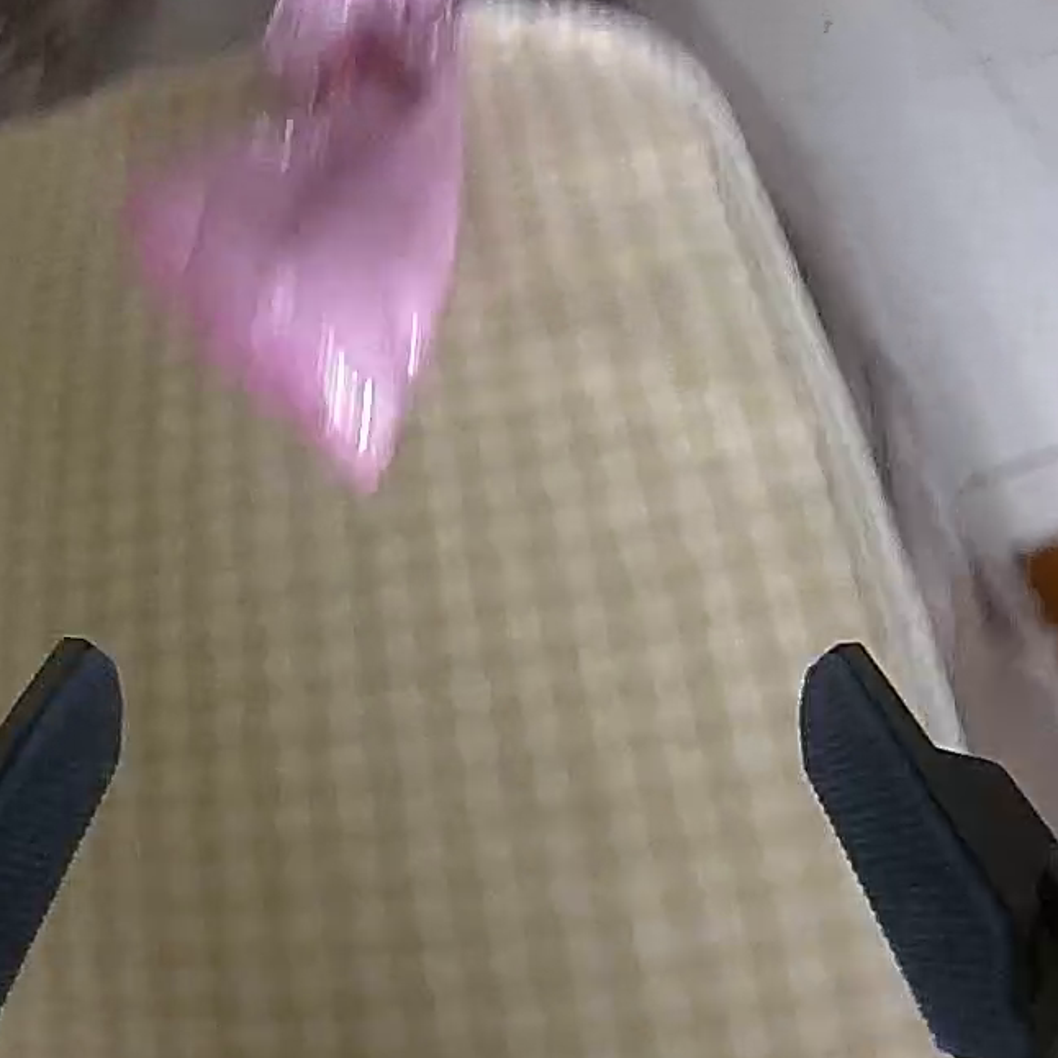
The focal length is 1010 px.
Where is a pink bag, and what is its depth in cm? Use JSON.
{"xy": [307, 248], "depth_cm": 20.6}
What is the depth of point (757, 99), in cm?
25.3
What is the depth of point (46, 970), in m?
0.16
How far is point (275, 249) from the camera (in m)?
0.20
